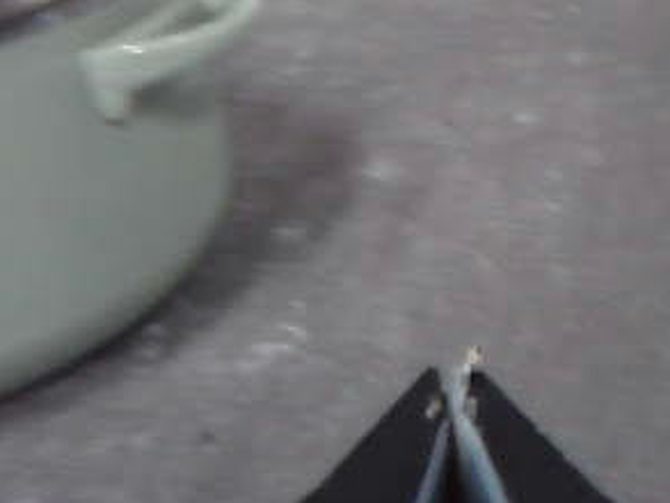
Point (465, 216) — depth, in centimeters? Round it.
45 cm

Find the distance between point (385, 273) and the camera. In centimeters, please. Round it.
42 cm

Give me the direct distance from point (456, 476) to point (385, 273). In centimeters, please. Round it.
31 cm

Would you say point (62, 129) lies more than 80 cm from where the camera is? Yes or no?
no

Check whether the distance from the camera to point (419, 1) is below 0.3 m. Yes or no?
no

